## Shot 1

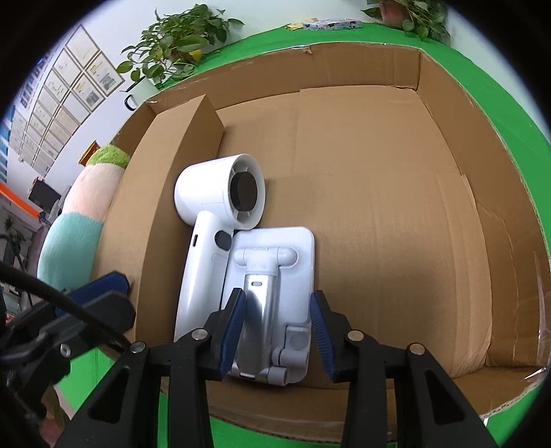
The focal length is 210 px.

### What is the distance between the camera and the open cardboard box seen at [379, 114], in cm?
19.6 centimeters.

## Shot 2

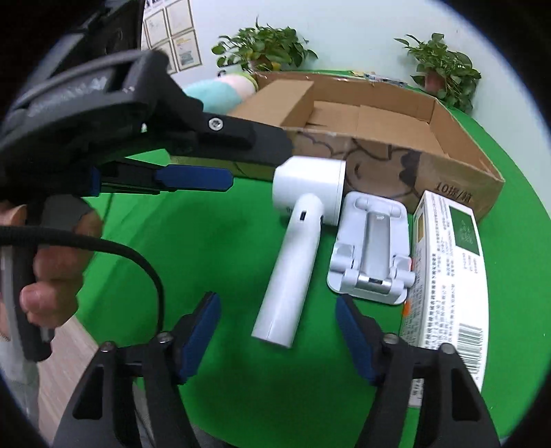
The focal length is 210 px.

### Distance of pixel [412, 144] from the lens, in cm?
27.7 centimeters.

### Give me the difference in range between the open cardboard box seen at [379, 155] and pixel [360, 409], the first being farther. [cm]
6.6 centimeters.

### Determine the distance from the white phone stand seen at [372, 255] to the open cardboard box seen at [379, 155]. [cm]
8.8 centimeters.

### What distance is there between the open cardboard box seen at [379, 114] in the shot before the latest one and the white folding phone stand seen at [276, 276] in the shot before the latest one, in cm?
21.7 centimeters.

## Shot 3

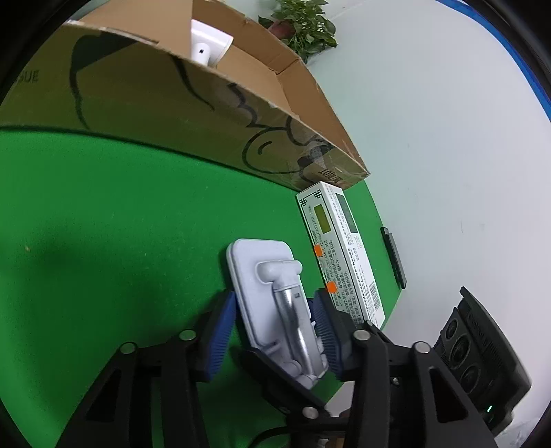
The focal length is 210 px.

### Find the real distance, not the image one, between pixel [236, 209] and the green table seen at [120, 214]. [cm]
8.4 centimeters.

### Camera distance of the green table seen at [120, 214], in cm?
9.0 centimeters.

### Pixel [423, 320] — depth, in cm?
54.3 centimeters.

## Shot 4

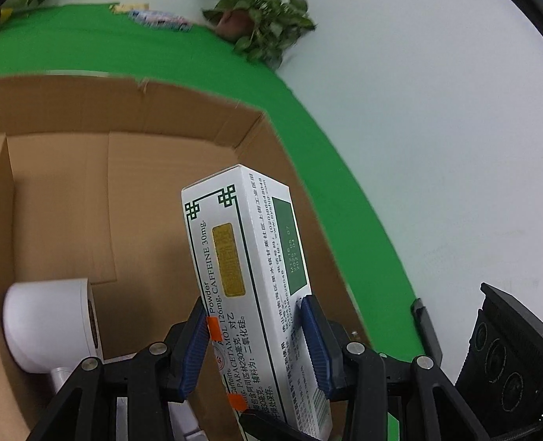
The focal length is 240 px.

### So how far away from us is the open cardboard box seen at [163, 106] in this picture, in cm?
22.5 centimeters.

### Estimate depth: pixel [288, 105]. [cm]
63.9 centimeters.

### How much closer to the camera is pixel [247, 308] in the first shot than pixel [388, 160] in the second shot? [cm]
3.6 centimeters.

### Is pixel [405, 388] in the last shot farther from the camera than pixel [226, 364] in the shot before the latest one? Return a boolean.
False

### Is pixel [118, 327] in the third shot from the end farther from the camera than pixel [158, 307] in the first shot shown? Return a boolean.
True

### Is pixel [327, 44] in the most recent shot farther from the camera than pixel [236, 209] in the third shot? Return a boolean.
True

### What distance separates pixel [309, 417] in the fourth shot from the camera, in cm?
9.8 centimeters.

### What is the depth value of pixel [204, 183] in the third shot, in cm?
13.9 centimeters.

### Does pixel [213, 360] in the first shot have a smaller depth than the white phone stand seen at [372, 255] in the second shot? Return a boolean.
True

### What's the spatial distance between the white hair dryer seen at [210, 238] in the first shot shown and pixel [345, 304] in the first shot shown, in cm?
10.2 centimeters.

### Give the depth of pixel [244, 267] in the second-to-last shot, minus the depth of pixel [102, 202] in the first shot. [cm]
-3.3 centimeters.

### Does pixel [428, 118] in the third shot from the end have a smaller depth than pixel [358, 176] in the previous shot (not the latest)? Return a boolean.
False

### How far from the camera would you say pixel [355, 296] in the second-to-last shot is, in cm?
18.4 centimeters.

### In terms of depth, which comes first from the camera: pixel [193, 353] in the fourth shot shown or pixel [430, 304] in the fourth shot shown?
Pixel [193, 353] in the fourth shot shown.

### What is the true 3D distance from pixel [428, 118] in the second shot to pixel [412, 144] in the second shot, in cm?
17.1 centimeters.

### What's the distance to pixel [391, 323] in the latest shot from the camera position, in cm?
40.5 centimeters.

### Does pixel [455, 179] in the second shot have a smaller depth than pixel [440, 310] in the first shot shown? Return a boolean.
False

